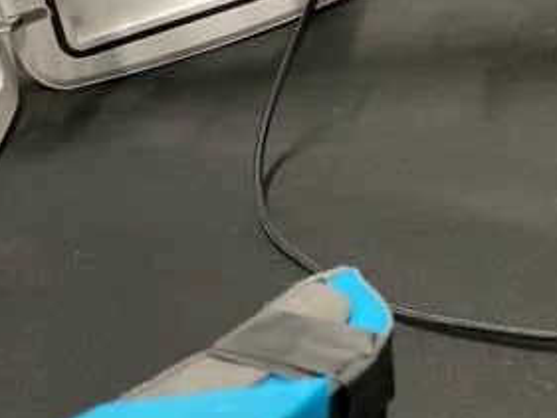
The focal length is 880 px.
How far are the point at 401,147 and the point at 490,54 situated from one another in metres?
0.110

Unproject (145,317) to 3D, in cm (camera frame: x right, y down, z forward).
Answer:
(-5.4, 4.4, 35.5)

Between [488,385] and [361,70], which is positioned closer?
[488,385]

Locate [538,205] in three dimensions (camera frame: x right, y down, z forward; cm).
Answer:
(10.6, -0.2, 37.3)

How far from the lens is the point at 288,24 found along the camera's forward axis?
623mm

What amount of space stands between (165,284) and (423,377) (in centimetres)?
12.3

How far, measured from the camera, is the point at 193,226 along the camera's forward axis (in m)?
0.410

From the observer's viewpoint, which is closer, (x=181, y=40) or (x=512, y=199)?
(x=512, y=199)

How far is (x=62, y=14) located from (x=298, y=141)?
0.200m

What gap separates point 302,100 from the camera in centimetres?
50.9

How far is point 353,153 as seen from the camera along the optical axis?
17.39 inches

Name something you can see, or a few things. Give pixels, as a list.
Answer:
- black cable (480,327)

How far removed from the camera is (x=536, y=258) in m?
0.342

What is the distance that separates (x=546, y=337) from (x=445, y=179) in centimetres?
11.5

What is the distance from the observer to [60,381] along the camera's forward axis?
1.085 feet

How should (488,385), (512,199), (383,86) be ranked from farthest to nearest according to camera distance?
(383,86) → (512,199) → (488,385)

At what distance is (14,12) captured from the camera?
55.1 cm

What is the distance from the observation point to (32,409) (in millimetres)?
320
